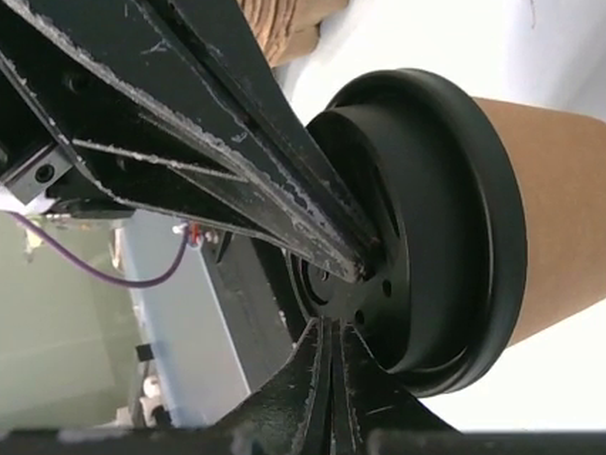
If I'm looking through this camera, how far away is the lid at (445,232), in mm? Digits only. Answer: 117
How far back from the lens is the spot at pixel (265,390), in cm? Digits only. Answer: 9.3
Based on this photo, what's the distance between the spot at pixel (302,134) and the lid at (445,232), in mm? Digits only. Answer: 39
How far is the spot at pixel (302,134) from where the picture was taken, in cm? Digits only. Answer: 12.6
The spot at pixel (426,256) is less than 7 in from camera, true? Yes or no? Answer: Yes
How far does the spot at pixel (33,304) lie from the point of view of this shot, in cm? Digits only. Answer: 158.1
